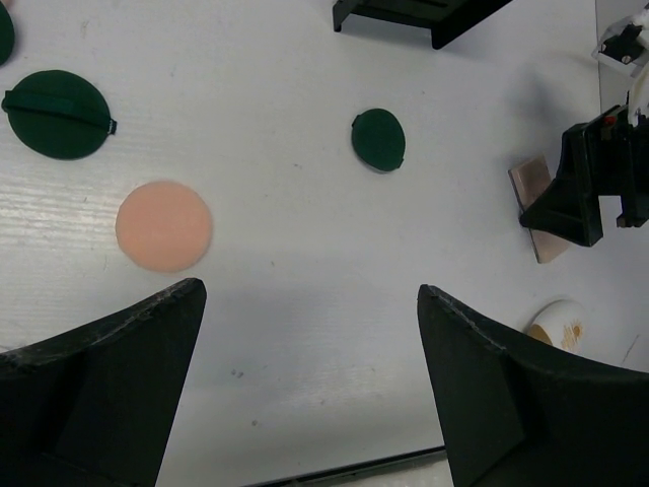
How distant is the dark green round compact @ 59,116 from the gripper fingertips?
Looks like 201 millimeters.

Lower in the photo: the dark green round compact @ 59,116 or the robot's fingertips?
In the photo, the robot's fingertips appear lower than the dark green round compact @ 59,116.

